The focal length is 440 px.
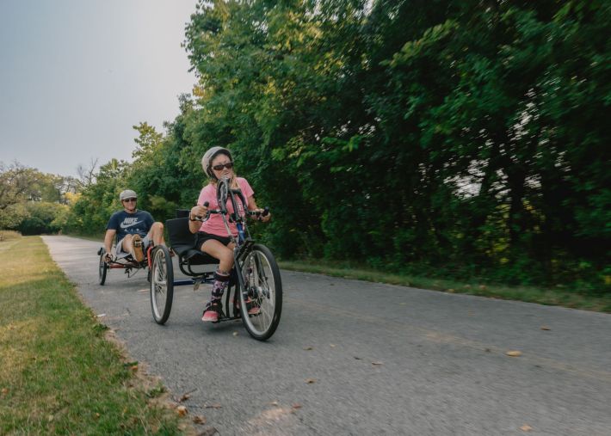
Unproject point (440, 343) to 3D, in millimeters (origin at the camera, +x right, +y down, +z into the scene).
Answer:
(1261, 1177, 4156)

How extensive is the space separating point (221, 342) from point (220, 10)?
952 centimetres

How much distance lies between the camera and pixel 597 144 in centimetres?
589

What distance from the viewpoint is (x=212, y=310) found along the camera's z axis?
16.2ft

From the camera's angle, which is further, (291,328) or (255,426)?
(291,328)

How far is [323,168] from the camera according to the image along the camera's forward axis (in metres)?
10.6

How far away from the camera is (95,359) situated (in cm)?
396

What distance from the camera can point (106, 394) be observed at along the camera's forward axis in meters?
3.14

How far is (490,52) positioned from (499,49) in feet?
0.41

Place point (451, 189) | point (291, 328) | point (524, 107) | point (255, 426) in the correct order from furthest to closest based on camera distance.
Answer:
point (451, 189) > point (524, 107) > point (291, 328) > point (255, 426)

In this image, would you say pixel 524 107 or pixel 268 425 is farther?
pixel 524 107

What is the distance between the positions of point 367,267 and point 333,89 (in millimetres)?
4025

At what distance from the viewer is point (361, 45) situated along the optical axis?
29.4ft

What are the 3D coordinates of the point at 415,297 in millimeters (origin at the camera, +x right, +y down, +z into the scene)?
(1609, 1161, 6508)

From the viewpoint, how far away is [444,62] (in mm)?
7344

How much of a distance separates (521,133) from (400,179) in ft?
8.80

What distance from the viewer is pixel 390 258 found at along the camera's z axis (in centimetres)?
977

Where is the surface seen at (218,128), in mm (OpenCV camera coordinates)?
(-2703, -2770, 13734)

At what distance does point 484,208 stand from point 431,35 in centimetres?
302

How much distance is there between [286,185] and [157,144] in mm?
26592

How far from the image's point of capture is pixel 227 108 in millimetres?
10836

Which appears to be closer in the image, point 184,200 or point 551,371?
point 551,371

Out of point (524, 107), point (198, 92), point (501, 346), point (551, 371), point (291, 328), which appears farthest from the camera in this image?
point (198, 92)
